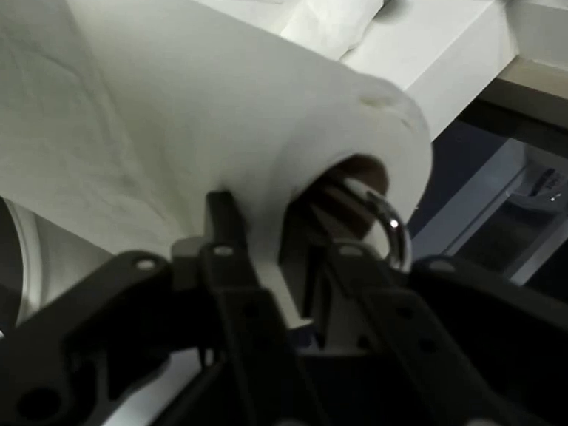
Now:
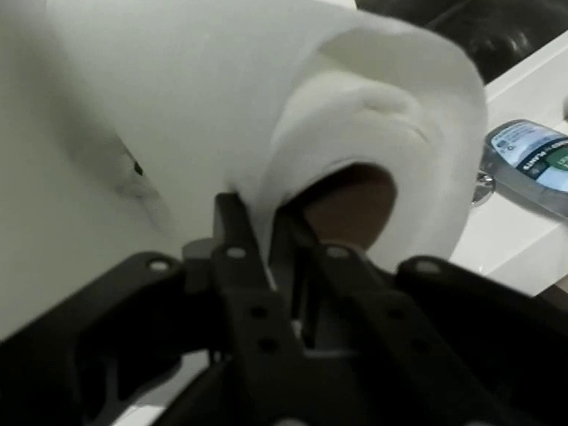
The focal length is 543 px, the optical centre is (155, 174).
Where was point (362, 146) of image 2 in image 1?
moved
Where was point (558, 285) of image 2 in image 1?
[500, 77]
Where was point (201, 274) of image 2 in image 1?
on the gripper
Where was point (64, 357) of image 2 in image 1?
on the gripper
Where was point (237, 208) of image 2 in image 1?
on the gripper
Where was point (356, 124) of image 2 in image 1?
moved
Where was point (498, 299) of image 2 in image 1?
on the gripper
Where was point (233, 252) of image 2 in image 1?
on the gripper
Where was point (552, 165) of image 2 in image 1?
out of view
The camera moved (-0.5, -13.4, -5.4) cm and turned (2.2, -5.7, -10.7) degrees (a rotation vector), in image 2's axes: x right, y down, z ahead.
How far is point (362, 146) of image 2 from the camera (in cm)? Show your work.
Same point in image 1: it moved, so can't triangulate
Depth by eye ≈ 15.5 cm
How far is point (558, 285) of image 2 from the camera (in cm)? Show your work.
Same point in image 1: (500, 77)
Lens distortion: small
With the camera's turn undone = (500, 77) rotated by (-2.2, 5.7, 10.7) degrees = (591, 167)
Disparity in y = 167 - 285 = -118 px
Pixels from centre = 167 - 174 = -7 px
Depth = (focal length * move down - pixels from centre * move ahead) / disparity = (543 * (-13.4) - (-7) * (-5.4)) / (-118) = (-7276.2 - 37.8) / (-118) = -7314 / (-118) = 62.0 cm
